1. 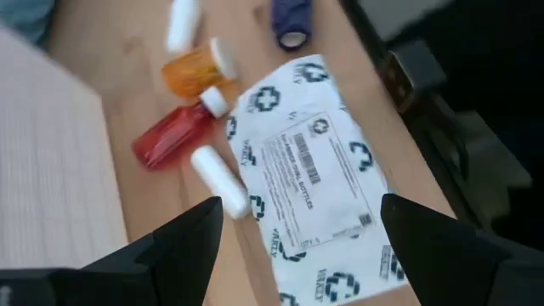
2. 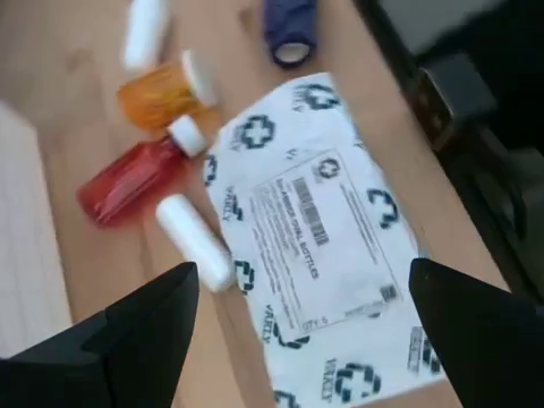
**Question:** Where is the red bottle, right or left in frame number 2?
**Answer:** left

